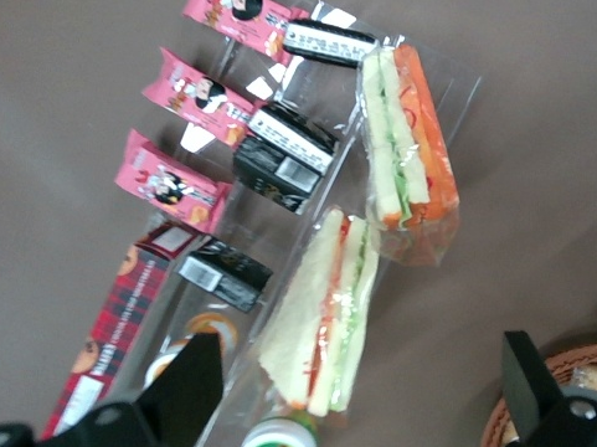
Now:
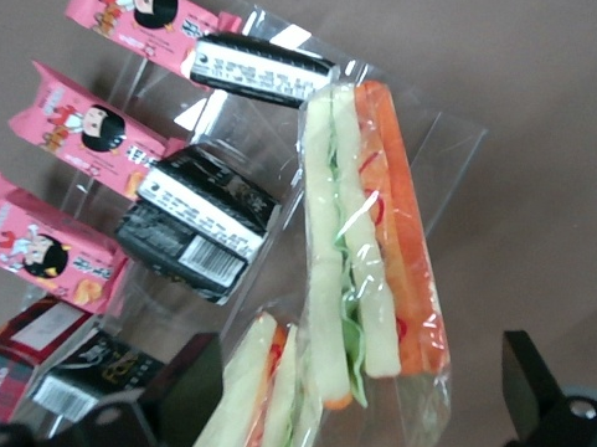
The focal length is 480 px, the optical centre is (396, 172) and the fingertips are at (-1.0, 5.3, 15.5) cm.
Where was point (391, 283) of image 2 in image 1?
[422, 158]
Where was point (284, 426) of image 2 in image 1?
[353, 274]
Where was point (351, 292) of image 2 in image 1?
[398, 161]
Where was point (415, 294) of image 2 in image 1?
[437, 164]
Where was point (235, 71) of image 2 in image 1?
[312, 43]
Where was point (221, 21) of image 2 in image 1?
[292, 13]
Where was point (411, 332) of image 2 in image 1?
[435, 184]
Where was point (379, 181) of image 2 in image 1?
[412, 102]
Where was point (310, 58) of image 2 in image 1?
[361, 33]
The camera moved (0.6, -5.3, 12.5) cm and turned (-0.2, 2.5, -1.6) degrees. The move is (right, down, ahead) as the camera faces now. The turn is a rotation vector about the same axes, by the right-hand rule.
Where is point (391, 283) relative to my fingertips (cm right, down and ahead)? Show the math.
Match in image 1: (422, 158)
Lens distortion: small
Without the rotation = (422, 158) rotated by (0.2, -2.5, 1.6) degrees = (401, 157)
Shift in y = 157 - 283 = -126 px
Pixels from centre = 157 - 172 = -15 px
Depth = (focal length * move down - pixels from centre * move ahead) / shift = (480 * (-5.3) - (-15) * 12.5) / (-126) = (-2544 - (-187.5)) / (-126) = -2356.5 / (-126) = 18.7 cm
Right of the camera = (x - centre x) * depth / focal length = (391 - 396) * 18.7 / 480 = -0.2 cm
Down from the camera = (y - centre y) * depth / focal length = (283 - 172) * 18.7 / 480 = 4.3 cm
From the fingertips = (right, down, depth) - fingertips = (-0.2, 4.3, 18.7) - (-1.0, 5.3, 15.5) = (0.8, -1.0, 3.2) cm
Between the fingers? no
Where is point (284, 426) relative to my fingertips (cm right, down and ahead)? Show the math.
Match in image 1: (353, 274)
Lens distortion: small
Without the rotation = (353, 274) rotated by (0.2, -2.5, 1.6) degrees = (329, 271)
Shift in y = 271 - 426 = -155 px
Pixels from centre = 271 - 172 = 99 px
Depth = (focal length * move down - pixels from centre * move ahead) / shift = (480 * (-5.3) - 99 * 12.5) / (-155) = (-2544 - 1237.5) / (-155) = -3781.5 / (-155) = 24.4 cm
Right of the camera ~ -5.7 cm
Down from the camera ~ 13.1 cm
From the fingertips = (right, down, depth) - fingertips = (-5.7, 13.1, 24.4) - (-1.0, 5.3, 15.5) = (-4.7, 7.8, 8.9) cm
Between the fingers? no
